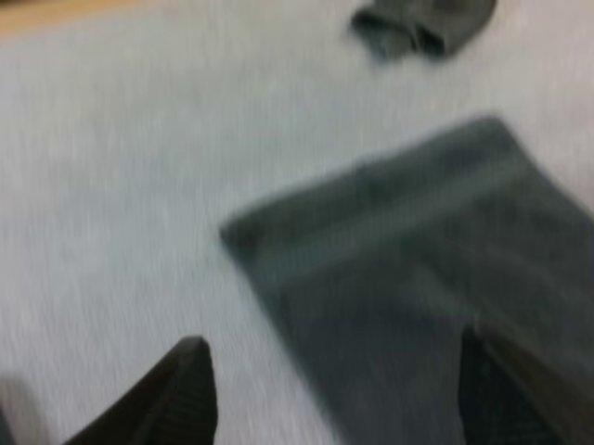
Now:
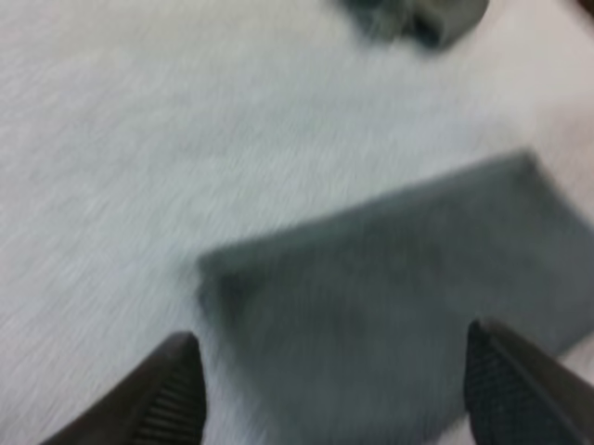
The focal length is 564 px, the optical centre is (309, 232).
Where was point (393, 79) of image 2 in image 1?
[402, 91]
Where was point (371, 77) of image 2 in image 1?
[382, 92]
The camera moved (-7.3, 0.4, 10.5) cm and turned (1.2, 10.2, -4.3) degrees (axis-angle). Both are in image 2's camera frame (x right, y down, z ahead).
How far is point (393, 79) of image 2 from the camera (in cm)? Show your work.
In image 1: (402, 91)
Lens distortion: small
With the camera's turn undone = (402, 91) rotated by (-1.2, -10.2, 4.3) degrees = (310, 109)
Parallax in x = 310 - 393 = -83 px
Pixels from centre = 310 - 309 = 1 px
Depth = (focal length * move right - pixels from centre * move ahead) / parallax = (564 * (-7.3) - 1 * 10.5) / (-83) = (-4117.2 - 10.5) / (-83) = -4127.7 / (-83) = 49.7 cm
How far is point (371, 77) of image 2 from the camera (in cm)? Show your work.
In image 1: (382, 92)
Lens distortion: small
With the camera's turn undone = (382, 92) rotated by (-1.2, -10.2, 4.3) degrees = (291, 108)
Parallax in x = 291 - 371 = -80 px
Pixels from centre = 291 - 309 = -18 px
Depth = (focal length * move right - pixels from centre * move ahead) / parallax = (564 * (-7.3) - (-18) * 10.5) / (-80) = (-4117.2 - (-189)) / (-80) = -3928.2 / (-80) = 49.1 cm
